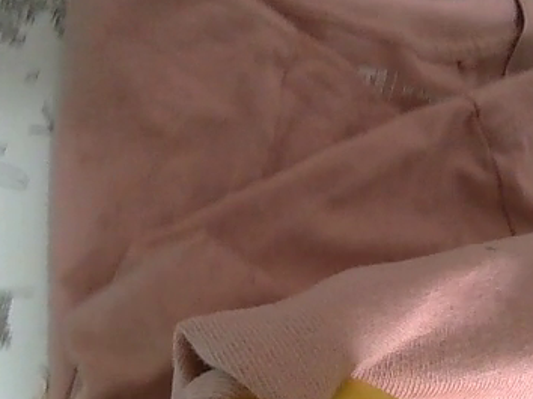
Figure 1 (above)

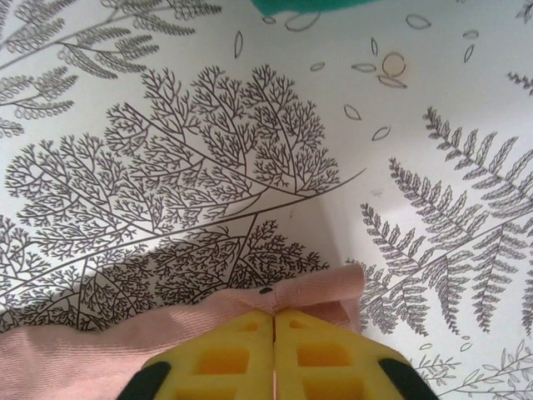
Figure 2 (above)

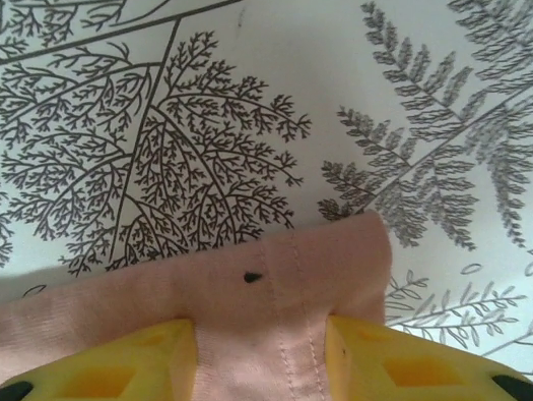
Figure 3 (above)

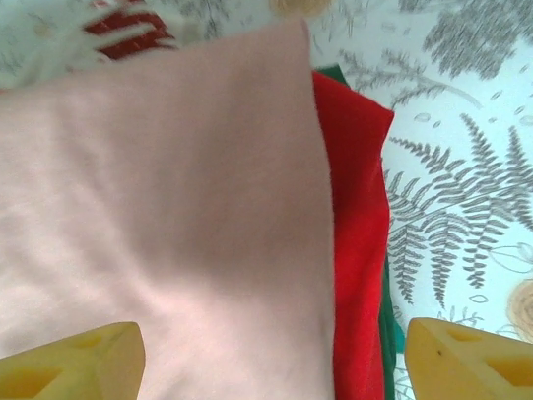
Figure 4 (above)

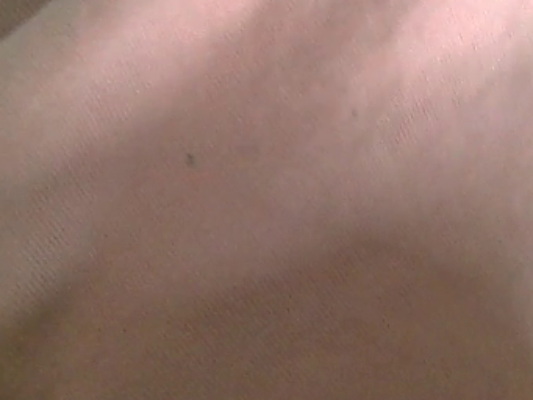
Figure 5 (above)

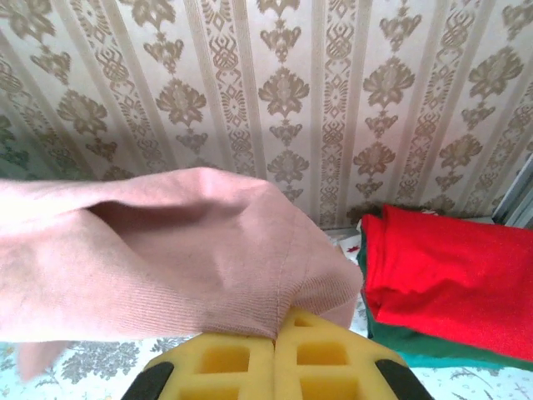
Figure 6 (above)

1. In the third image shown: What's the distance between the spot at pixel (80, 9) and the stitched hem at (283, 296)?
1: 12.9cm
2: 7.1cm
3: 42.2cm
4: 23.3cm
2
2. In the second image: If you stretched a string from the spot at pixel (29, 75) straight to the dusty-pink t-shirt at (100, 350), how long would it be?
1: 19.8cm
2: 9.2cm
2
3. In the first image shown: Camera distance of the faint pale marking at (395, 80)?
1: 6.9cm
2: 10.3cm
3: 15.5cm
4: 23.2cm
4
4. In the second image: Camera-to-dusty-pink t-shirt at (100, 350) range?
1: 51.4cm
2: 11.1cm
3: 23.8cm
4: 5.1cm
2
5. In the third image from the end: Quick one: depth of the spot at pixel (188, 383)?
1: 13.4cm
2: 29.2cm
1
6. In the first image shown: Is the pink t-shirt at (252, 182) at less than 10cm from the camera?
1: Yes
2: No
2
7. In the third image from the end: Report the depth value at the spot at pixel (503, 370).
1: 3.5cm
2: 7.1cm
2
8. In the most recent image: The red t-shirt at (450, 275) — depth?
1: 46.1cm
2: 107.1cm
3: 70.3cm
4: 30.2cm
1
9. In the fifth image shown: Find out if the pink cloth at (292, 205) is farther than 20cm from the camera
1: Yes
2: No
2
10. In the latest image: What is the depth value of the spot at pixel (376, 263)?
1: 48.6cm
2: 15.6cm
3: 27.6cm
1
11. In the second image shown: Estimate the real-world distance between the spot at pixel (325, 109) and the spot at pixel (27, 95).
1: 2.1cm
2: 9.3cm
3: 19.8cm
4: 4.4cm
2
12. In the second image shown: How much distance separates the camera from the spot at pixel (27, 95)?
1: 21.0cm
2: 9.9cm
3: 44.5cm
2
